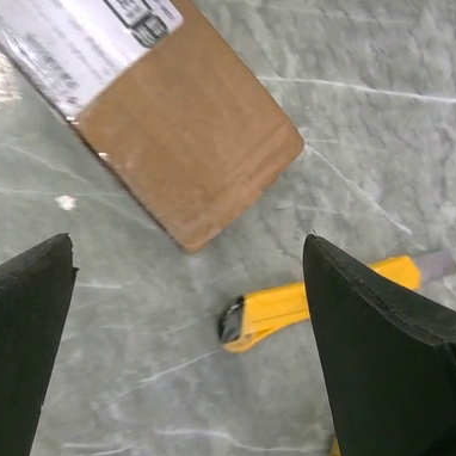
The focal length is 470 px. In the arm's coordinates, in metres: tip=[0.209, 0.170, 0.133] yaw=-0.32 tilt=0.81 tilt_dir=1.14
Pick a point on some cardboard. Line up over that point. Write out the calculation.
Cardboard: pixel (188, 128)
Spot straight below the gripper: (179, 225)
Gap right in the image ≈ 0.004 m
Gap up in the image ≈ 0.039 m
Image right, in the arm's axes = (cos(yaw), sin(yaw)) = (cos(-0.32), sin(-0.32)) = (0.949, -0.315)
Image up, in the arm's axes = (-sin(yaw), cos(yaw)) = (0.315, 0.949)
Move = gap right * image right + gap up * image up = 0.004 * (0.949, -0.315) + 0.039 * (0.315, 0.949) = (0.016, 0.036) m
Target = tip + move = (0.209, 0.170) + (0.016, 0.036) = (0.225, 0.206) m
Length of the move = sqrt(0.016^2 + 0.036^2) = 0.039 m
Lined up to begin with (within 0.02 m)? 0.039 >= 0.02, so no
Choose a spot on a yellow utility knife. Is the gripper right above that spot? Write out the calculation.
Yellow utility knife: pixel (259, 313)
Spot straight below the gripper: (179, 225)
Gap right in the image ≈ 0.049 m
Gap up in the image ≈ -0.062 m
Image right, in the arm's axes = (cos(yaw), sin(yaw)) = (cos(-0.32), sin(-0.32)) = (0.949, -0.315)
Image up, in the arm's axes = (-sin(yaw), cos(yaw)) = (0.315, 0.949)
Move = gap right * image right + gap up * image up = 0.049 * (0.949, -0.315) + (-0.062) * (0.315, 0.949) = (0.027, -0.074) m
Target = tip + move = (0.209, 0.170) + (0.027, -0.074) = (0.236, 0.096) m
Length of the move = sqrt(0.027^2 + (-0.074)^2) = 0.079 m
Lined up (within 0.02 m)? 0.079 >= 0.02, so no
